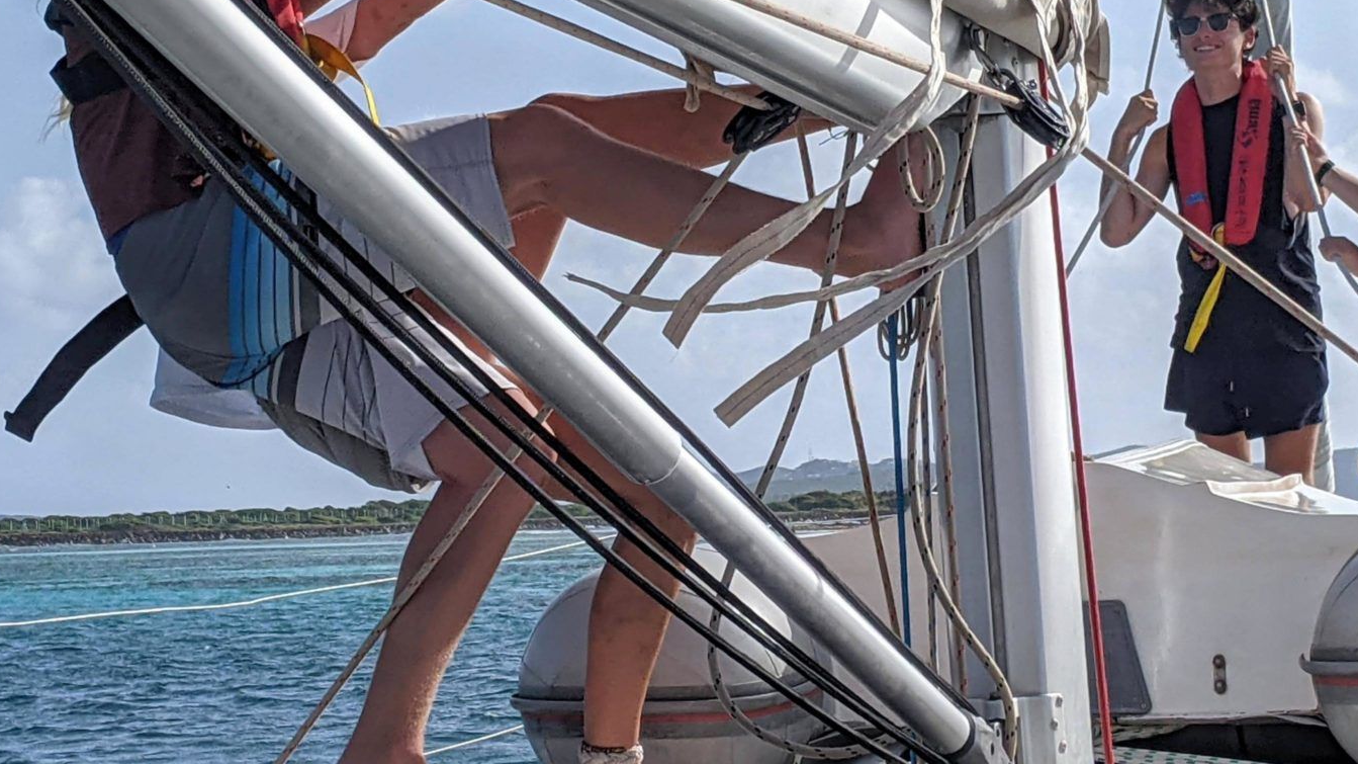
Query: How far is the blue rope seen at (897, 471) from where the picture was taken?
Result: Depth: 186.2 in.
